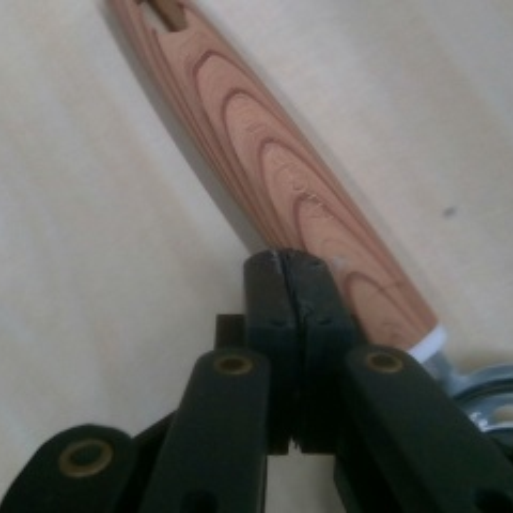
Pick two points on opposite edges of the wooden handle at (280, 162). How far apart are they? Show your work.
Real size ≈ 2.2 cm
Edges: (235, 196), (306, 144)
Size in pixels = sqrt((306 - 235)^2 + (196 - 144)^2) = 88 px
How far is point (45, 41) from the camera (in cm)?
13.0
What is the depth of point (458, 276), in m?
0.120
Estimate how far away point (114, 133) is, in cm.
12.8
